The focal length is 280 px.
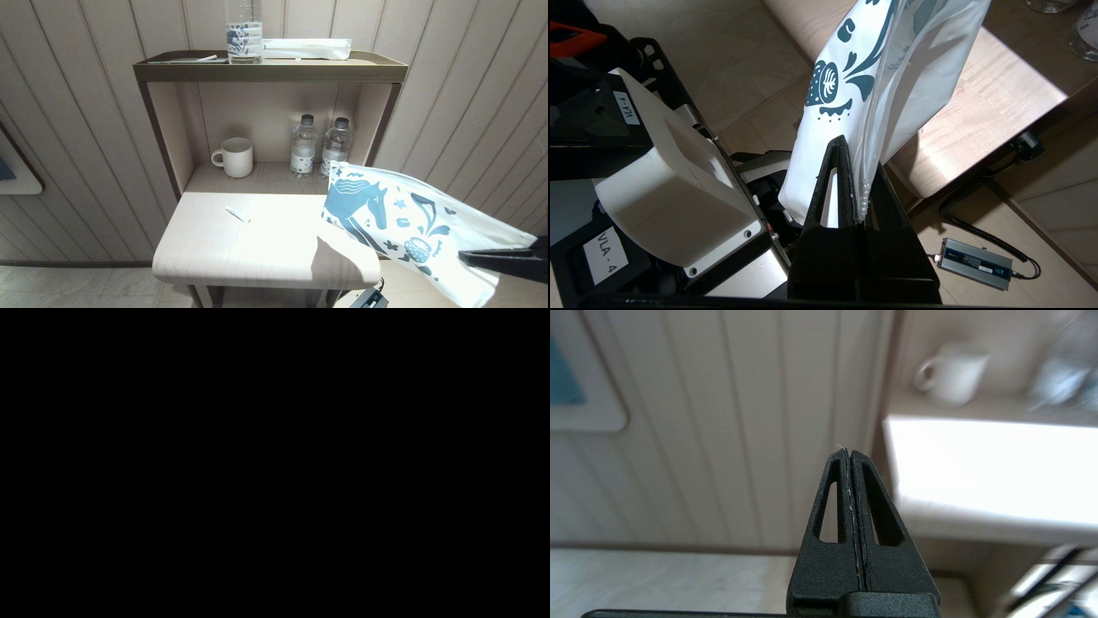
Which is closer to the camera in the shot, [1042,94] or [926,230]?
[1042,94]

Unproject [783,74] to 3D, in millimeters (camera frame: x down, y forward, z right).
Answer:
(-376, 1291, -193)

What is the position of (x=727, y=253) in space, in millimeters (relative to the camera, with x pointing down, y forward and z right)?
(148, 414, -146)

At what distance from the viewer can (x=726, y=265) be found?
1.361 feet

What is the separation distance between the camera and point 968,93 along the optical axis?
14.58 inches

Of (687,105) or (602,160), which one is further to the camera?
(687,105)

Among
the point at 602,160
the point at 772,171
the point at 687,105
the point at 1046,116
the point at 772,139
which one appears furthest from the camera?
the point at 772,139

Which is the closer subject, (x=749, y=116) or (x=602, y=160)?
(x=602, y=160)

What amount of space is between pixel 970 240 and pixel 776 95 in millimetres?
971

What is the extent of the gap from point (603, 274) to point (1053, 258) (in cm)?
118.0

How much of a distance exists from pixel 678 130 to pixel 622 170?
0.115 meters

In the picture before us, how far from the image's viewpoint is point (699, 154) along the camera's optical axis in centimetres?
39.4

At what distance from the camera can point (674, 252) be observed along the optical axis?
355mm

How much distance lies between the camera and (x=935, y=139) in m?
0.357

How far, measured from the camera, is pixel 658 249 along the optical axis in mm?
326

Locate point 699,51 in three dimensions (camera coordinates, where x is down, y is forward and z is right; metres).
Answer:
(-0.548, 1.446, -0.661)

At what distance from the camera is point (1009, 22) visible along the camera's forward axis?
395mm

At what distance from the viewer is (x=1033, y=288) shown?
857 millimetres

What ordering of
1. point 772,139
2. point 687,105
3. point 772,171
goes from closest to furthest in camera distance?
1. point 687,105
2. point 772,171
3. point 772,139

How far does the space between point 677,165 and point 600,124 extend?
69 millimetres

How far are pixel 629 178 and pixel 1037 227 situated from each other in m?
1.118

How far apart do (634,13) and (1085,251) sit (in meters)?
2.347

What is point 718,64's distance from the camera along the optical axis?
4.550 feet
